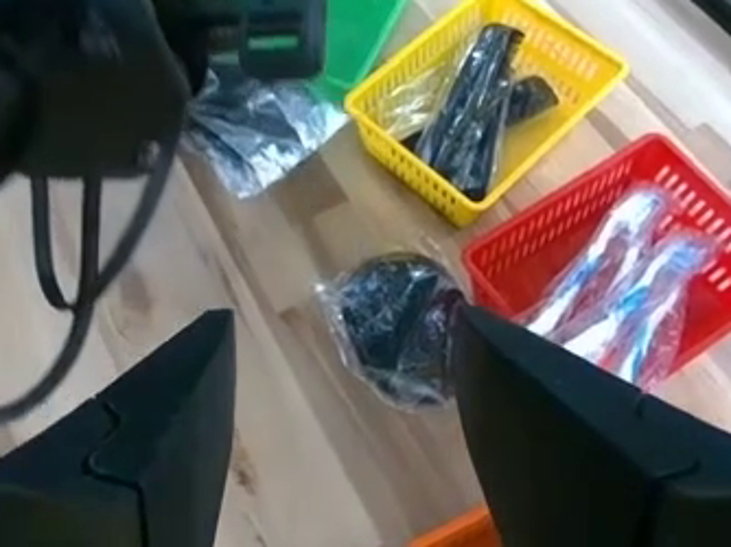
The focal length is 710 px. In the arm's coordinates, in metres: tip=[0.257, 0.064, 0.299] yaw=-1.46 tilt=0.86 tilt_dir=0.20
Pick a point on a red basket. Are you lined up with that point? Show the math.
Red basket: at (624, 263)
Where the gripper would land if lowered straight down: (364, 522)
Offset right in the image ~ 0.150 m
Offset up in the image ~ 0.127 m
Image right, in the arm's axes = (cos(yaw), sin(yaw)) = (cos(-1.46), sin(-1.46)) = (0.111, -0.994)
Image up, in the arm's axes = (-sin(yaw), cos(yaw)) = (0.994, 0.111)
Move = offset right * image right + offset up * image up = 0.150 * (0.111, -0.994) + 0.127 * (0.994, 0.111) = (0.143, -0.135) m
Target = tip + move = (0.257, 0.064) + (0.143, -0.135) = (0.400, -0.071) m
Length of the move = sqrt(0.143**2 + (-0.135)**2) = 0.197 m
Lined up (within 0.02 m)? 0.197 >= 0.02, so no
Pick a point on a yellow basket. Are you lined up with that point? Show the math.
Yellow basket: at (482, 88)
Where the gripper would land if lowered straight down: (364, 522)
Offset right in the image ~ 0.092 m
Offset up in the image ~ 0.266 m
Image right, in the arm's axes = (cos(yaw), sin(yaw)) = (cos(-1.46), sin(-1.46)) = (0.111, -0.994)
Image up, in the arm's axes = (-sin(yaw), cos(yaw)) = (0.994, 0.111)
Move = offset right * image right + offset up * image up = 0.092 * (0.111, -0.994) + 0.266 * (0.994, 0.111) = (0.275, -0.062) m
Target = tip + move = (0.257, 0.064) + (0.275, -0.062) = (0.532, 0.002) m
Length of the move = sqrt(0.275**2 + (-0.062)**2) = 0.282 m
Lined up (within 0.02 m)? 0.282 >= 0.02, so no
